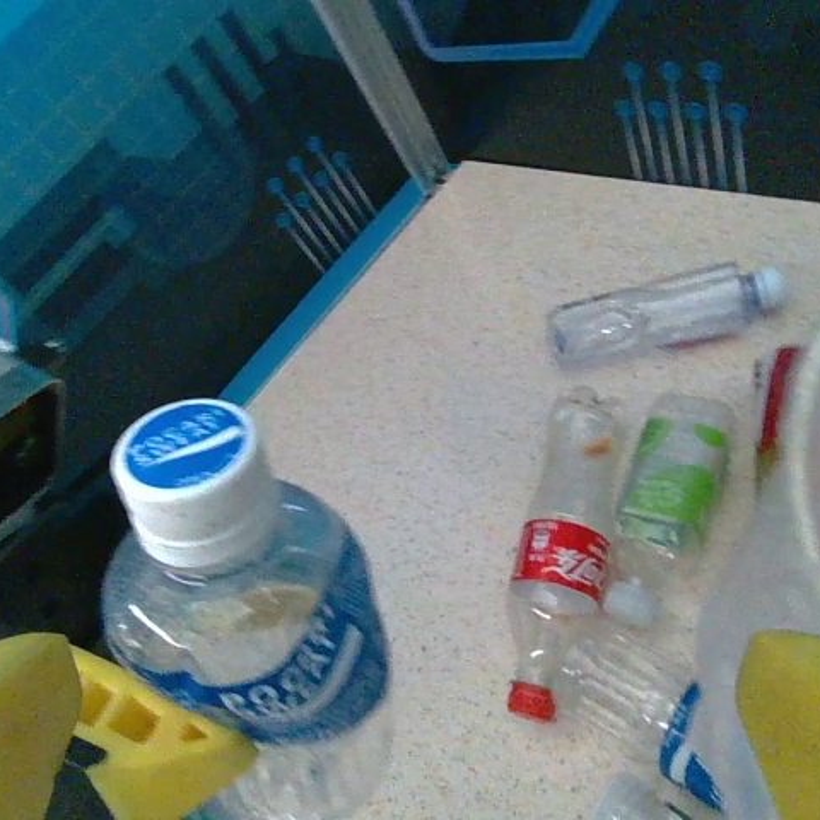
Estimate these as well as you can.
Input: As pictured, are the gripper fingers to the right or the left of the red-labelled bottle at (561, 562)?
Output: Left.
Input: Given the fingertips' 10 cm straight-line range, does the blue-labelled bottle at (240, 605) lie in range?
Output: Yes.
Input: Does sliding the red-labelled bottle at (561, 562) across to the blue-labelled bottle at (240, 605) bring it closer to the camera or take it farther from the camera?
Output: Closer.
